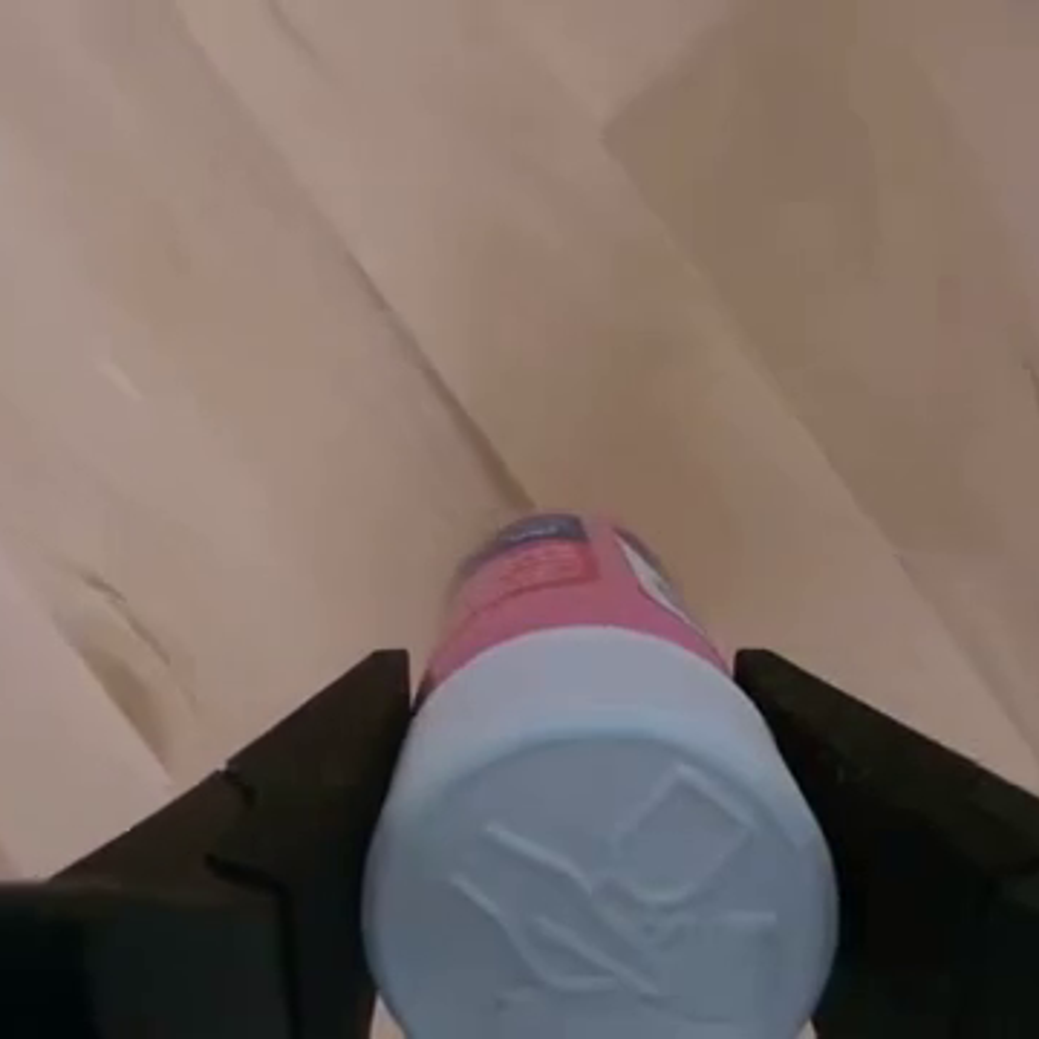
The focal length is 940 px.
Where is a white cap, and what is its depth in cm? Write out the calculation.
Pixel: (598, 878)
Edges: (379, 832), (818, 832)
Apparent size = 818 − 379 = 439 px
Physical size ≈ 3.5 cm
Depth = focal length × physical size / apparent size = 940 × 3.5 / 439 = 7.5 cm
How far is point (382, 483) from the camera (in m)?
0.18
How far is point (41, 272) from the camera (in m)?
0.18
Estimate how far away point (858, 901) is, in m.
0.08
